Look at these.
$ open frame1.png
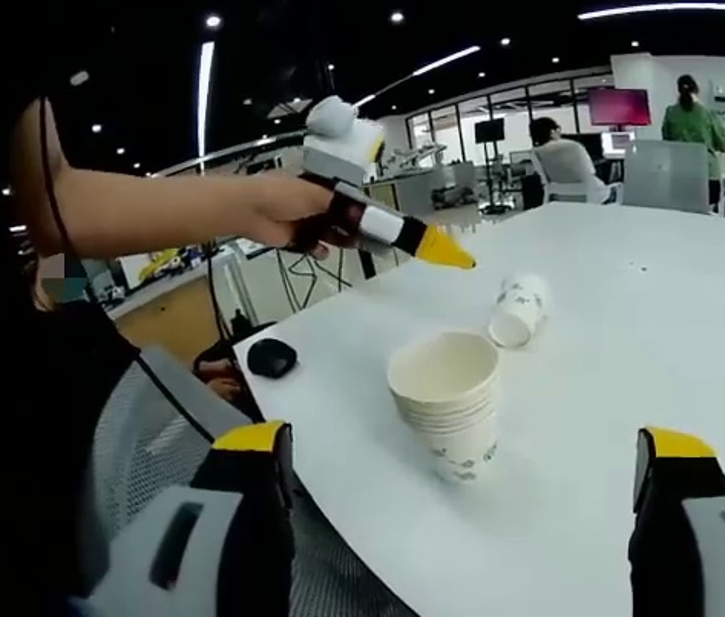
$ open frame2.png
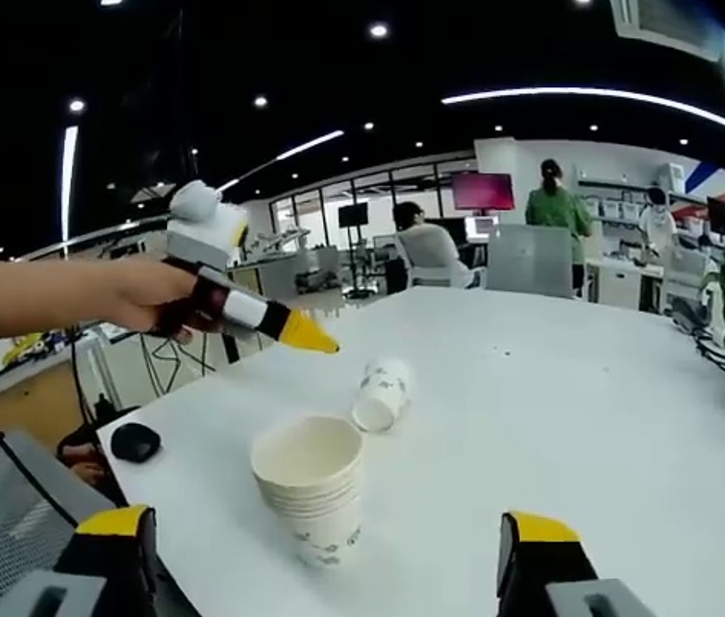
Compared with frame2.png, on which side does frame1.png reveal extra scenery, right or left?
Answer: left
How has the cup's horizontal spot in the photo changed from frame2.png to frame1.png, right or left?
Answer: right
